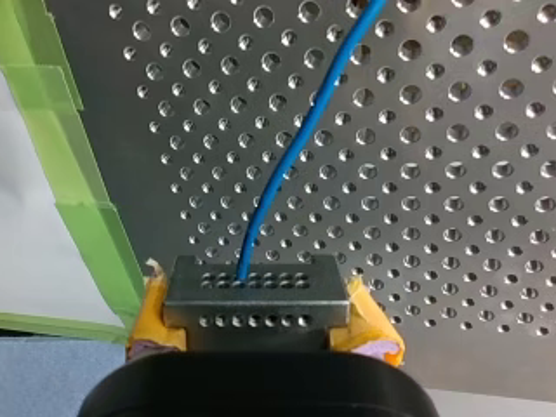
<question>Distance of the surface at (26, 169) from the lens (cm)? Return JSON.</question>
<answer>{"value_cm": 32.7}</answer>
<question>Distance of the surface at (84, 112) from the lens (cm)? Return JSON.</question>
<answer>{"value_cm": 28.8}</answer>
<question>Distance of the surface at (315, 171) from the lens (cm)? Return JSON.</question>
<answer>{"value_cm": 27.8}</answer>
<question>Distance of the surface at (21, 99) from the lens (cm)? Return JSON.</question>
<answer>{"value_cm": 29.2}</answer>
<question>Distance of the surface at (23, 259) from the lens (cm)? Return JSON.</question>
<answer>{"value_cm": 39.2}</answer>
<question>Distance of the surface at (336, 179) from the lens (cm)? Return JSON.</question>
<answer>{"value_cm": 27.9}</answer>
